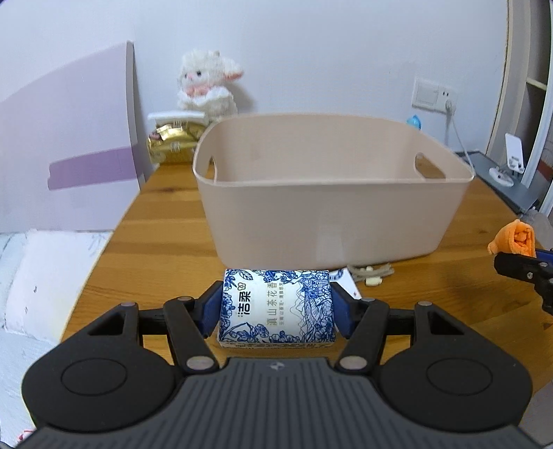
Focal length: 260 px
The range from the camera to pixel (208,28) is 20.0 inches.
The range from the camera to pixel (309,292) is 5.4 inches.
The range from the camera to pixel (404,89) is 24.5 inches.
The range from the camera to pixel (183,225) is 13.6 inches.
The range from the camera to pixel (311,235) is 9.1 inches.
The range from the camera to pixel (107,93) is 20.4 inches.
